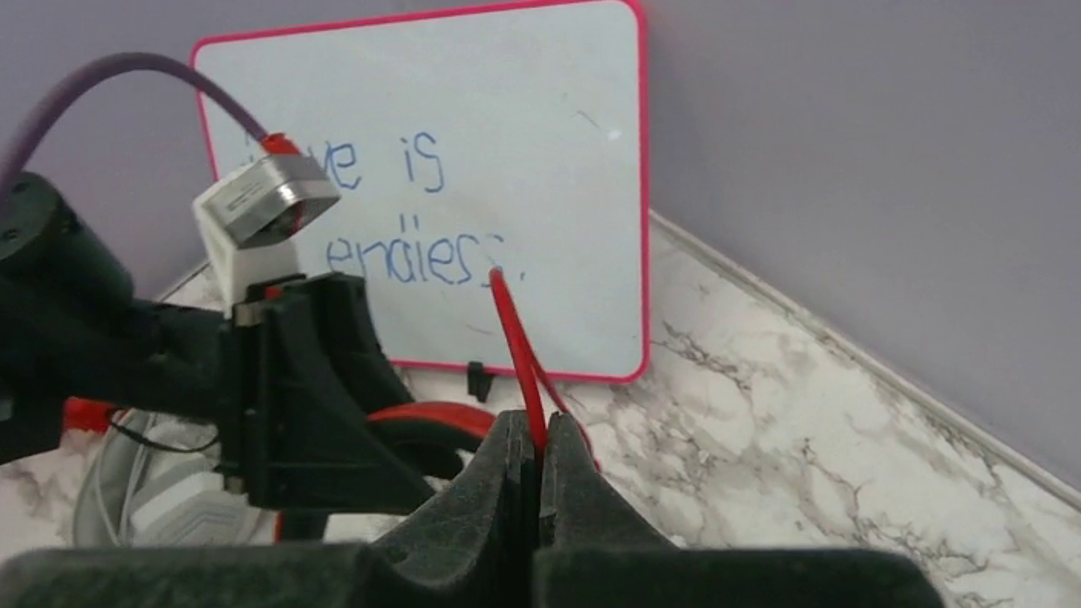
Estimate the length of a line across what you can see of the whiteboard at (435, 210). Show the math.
Real span ≈ 29.6 cm
Opposite edges: (414, 14), (453, 368)
Apparent span = √((453 − 414)² + (368 − 14)²) = 356 px
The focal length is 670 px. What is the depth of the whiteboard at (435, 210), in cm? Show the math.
Distance = focal length × real span ÷ apparent span = 670 × 29.6 ÷ 356 = 55.7 cm
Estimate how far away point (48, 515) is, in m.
0.671
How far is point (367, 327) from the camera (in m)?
0.354
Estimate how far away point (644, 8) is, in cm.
47.5
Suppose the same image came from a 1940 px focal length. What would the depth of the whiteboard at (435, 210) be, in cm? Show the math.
Distance = focal length × real span ÷ apparent span = 1940 × 29.6 ÷ 356 = 161.3 cm
